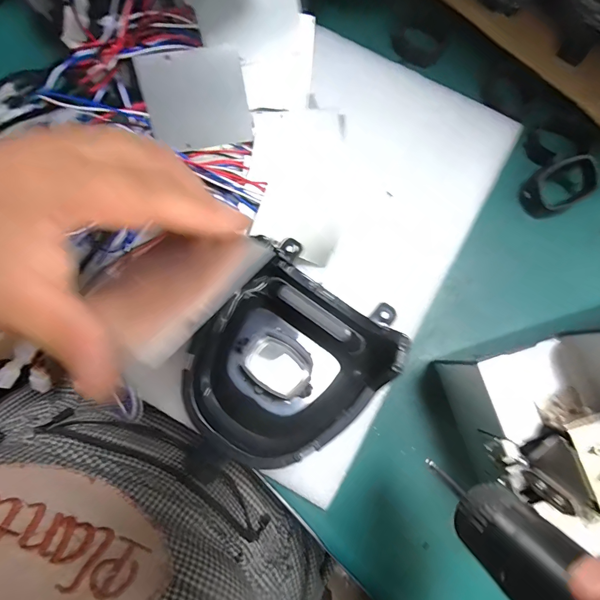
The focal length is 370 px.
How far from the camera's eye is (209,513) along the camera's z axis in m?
0.287

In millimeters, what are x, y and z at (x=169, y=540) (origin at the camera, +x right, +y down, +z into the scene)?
(-83, 154, 237)

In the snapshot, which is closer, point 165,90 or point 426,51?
point 165,90

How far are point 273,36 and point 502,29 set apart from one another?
21.4cm

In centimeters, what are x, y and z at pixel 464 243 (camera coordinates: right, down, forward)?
(13.5, -4.7, 30.5)

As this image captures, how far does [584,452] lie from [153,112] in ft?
1.065

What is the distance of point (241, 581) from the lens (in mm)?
252

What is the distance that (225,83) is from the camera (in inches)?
10.05

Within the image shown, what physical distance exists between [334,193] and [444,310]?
0.130m

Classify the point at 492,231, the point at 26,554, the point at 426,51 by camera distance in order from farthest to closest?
the point at 426,51 → the point at 492,231 → the point at 26,554

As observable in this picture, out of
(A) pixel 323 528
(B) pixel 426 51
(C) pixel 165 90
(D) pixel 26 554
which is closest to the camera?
(D) pixel 26 554

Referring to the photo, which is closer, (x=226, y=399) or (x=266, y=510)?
(x=226, y=399)

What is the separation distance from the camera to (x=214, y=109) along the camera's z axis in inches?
10.16

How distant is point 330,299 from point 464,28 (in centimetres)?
28.1

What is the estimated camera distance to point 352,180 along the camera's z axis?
30.2cm

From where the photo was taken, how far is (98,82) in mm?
269

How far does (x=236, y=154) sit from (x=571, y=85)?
298 mm

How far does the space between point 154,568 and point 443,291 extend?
27.1cm

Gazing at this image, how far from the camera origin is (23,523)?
0.199 meters

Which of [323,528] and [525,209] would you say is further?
[525,209]

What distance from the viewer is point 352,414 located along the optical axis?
0.808 ft

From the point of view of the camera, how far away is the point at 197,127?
0.859 ft

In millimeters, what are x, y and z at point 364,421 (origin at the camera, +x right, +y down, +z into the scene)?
(49, 92, 282)
